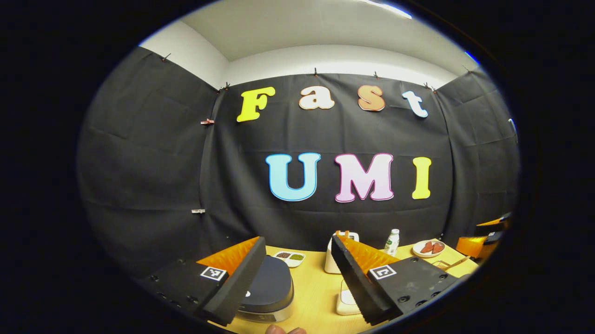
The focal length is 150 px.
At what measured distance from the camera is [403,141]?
741 mm

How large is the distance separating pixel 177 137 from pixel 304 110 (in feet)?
2.933

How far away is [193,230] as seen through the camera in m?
0.772

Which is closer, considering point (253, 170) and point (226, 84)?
point (253, 170)

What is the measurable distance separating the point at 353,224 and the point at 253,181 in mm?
697

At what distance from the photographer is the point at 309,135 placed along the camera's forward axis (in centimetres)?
90.2

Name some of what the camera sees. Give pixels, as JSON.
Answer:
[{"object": "thin wooden handle", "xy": [450, 264]}]

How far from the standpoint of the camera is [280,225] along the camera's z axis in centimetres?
85.9

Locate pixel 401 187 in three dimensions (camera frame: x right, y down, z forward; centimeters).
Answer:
(61.8, 12.2, 71.5)

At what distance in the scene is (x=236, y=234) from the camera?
90.4 cm

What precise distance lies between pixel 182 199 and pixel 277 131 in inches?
32.85

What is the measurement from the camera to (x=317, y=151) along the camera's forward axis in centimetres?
88.1

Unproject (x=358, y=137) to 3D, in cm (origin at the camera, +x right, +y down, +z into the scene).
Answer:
(37.3, -22.1, 83.2)

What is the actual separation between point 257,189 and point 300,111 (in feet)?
2.144

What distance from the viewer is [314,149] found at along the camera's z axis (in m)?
0.886

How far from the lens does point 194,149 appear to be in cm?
88.0

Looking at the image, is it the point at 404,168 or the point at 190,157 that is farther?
the point at 190,157

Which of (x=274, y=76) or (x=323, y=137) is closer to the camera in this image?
(x=323, y=137)
